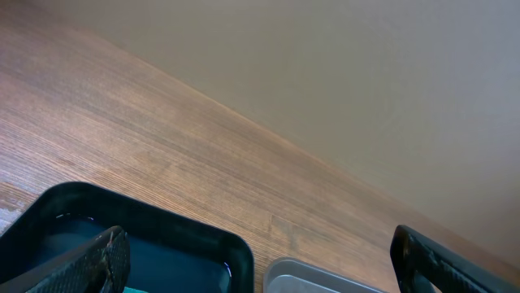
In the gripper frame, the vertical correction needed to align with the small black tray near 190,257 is 15 centimetres down.
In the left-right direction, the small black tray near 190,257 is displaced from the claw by 7 centimetres left.
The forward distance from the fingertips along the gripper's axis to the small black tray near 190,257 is 12 centimetres.
